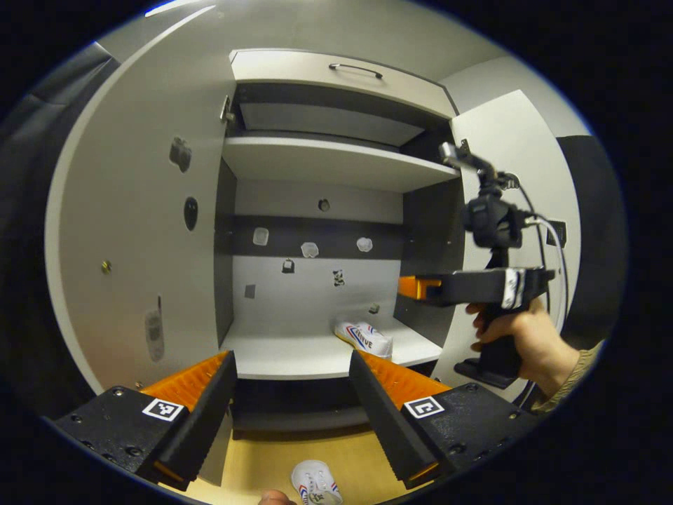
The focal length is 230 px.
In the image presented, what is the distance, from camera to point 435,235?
52.4 cm

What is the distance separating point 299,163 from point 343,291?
0.403m

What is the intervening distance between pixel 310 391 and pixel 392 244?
0.531 meters

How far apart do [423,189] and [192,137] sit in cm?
55.7

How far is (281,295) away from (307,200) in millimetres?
299

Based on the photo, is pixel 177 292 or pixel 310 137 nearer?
pixel 177 292

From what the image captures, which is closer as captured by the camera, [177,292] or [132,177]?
[132,177]

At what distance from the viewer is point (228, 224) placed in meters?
0.478

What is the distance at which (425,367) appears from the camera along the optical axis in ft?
1.536

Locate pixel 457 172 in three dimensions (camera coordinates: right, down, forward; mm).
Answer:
(282, -198, 425)

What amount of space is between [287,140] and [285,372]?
1.526ft

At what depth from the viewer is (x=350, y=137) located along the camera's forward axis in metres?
0.615

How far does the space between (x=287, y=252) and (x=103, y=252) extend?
1.664 feet

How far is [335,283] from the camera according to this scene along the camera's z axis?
62.1cm

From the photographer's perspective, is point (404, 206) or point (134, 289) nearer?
point (134, 289)

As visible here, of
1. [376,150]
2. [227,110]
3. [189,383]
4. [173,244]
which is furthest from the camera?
[376,150]

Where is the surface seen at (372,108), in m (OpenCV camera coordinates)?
(0.106, -0.380, 0.423)

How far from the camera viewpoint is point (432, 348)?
18.45 inches

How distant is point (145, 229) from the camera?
0.118 meters

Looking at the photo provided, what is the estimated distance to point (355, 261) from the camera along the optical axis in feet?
2.068

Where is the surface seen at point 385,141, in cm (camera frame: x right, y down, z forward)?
(17.1, -39.3, 62.1)

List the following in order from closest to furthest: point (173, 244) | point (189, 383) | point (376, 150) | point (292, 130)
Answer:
point (189, 383) → point (173, 244) → point (376, 150) → point (292, 130)

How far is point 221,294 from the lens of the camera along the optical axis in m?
0.414
